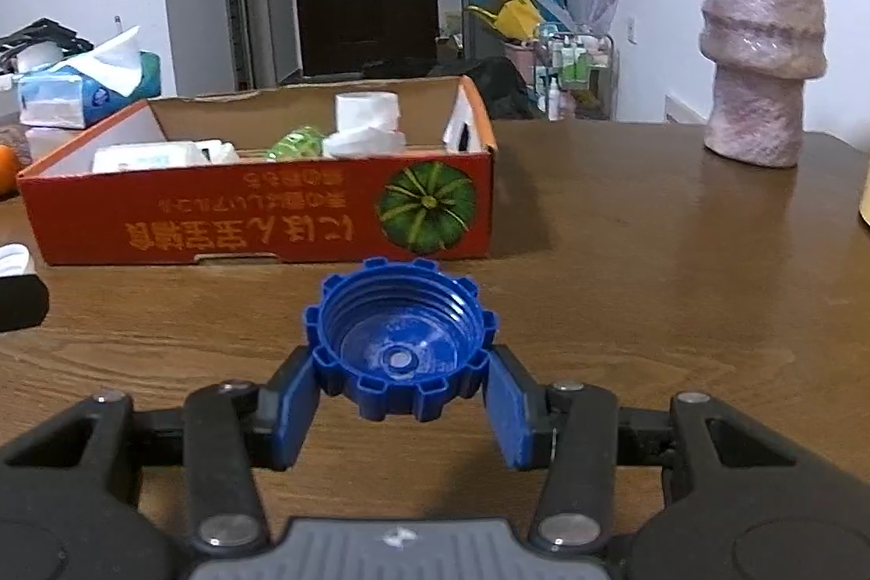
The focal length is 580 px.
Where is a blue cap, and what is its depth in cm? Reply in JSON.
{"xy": [402, 337], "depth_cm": 15.5}
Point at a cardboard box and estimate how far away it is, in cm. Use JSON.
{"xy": [415, 204], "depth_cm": 34.2}
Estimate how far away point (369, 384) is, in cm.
13.0
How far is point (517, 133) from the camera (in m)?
0.60
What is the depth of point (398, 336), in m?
0.15
